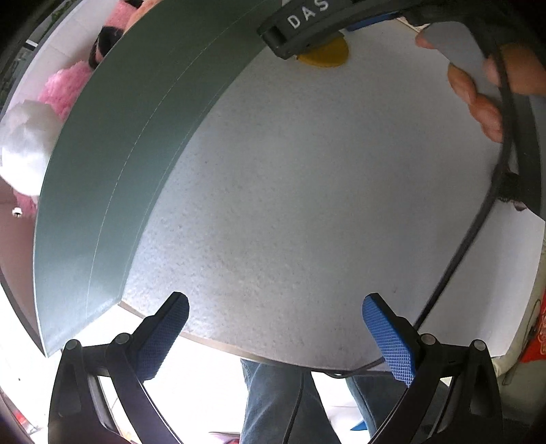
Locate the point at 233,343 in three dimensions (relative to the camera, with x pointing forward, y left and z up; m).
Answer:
(0.170, 0.037, -0.101)

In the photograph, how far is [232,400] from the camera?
676 millimetres

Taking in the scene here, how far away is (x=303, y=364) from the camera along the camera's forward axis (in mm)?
173

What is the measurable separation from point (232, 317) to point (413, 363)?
148 millimetres

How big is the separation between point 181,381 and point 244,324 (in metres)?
0.851

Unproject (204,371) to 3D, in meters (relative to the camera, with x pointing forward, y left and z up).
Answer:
(0.667, 0.277, -0.546)

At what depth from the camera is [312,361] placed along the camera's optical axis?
17.2 centimetres

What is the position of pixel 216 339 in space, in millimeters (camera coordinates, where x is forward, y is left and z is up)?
(170, 53, -97)

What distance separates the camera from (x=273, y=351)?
0.561 feet

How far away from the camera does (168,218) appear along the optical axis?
0.530 ft

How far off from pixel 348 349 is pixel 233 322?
0.112 m

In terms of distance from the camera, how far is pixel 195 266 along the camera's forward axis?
16.5cm

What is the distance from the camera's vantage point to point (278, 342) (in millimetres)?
170

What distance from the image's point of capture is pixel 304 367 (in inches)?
6.82

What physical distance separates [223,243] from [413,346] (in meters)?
0.144

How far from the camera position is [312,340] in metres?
0.170
